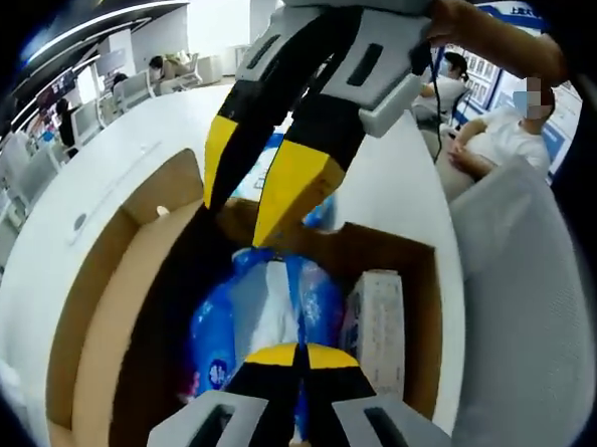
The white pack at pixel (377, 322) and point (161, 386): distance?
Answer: In the real scene, the white pack at pixel (377, 322) and point (161, 386) are separated by 14.3 cm, point to point.
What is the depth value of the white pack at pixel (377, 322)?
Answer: In camera coordinates, the white pack at pixel (377, 322) has a depth of 10.7 cm.
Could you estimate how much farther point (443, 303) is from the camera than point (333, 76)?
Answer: With point (333, 76) set to zero depth, point (443, 303) sits at 10.7 cm.
